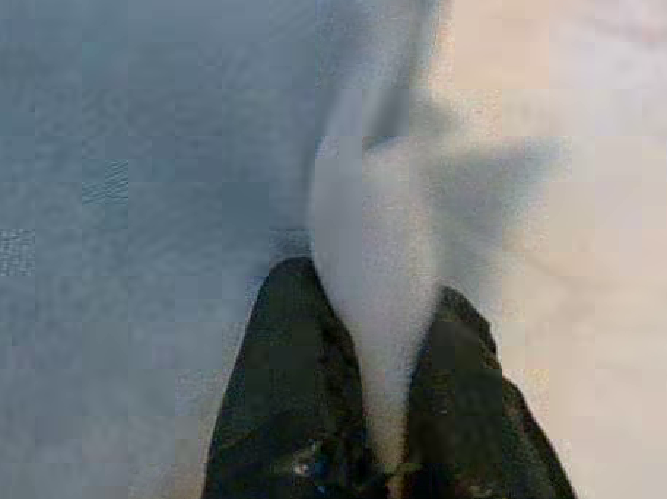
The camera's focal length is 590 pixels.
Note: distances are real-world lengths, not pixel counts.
> Straight-line distance, pixel (183,365) to pixel (288,15)?
6.1 cm
> Guess how far pixel (301,148) is from the lens.
9.3 cm
> Pixel (270,75) is how far from the camera?
9.8 cm
> I'd like the distance from the camera to pixel (183,365).
8.8 cm
> Depth estimate for pixel (288,15), please.
10.1 cm
> depth from camera for pixel (153,400)
8.5 cm
